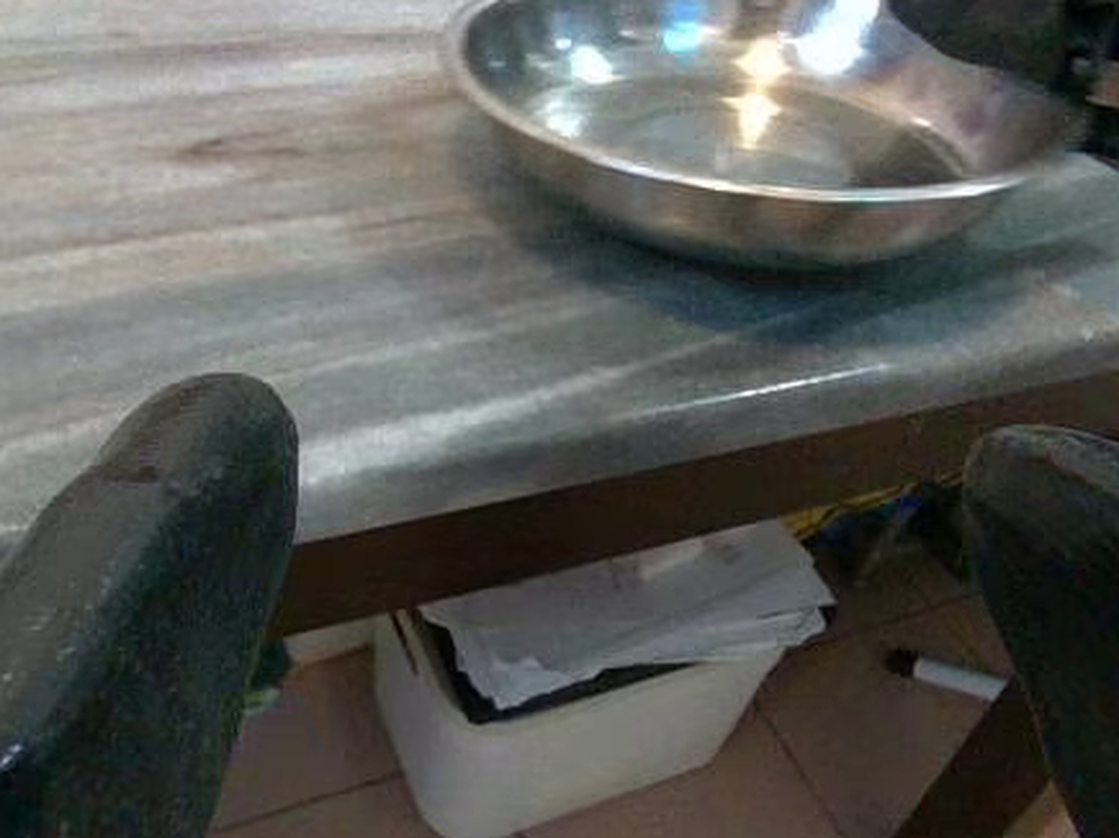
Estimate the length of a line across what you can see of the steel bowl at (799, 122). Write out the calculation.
Actual size: about 13.9 cm
Edges: (458, 84), (1064, 152)
Size in pixels = sqrt((1064 - 458)^2 + (152 - 84)^2) = 610 px
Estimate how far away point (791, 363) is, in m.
0.221
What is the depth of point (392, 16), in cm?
33.4
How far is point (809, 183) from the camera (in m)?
0.273
